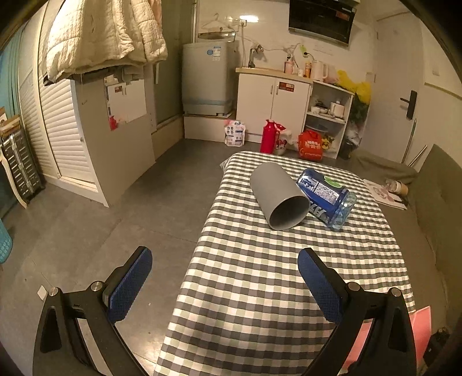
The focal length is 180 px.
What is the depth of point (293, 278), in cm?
20.2
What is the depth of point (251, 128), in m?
1.743
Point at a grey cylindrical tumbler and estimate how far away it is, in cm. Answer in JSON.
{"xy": [275, 180], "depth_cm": 25.8}
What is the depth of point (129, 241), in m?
0.808
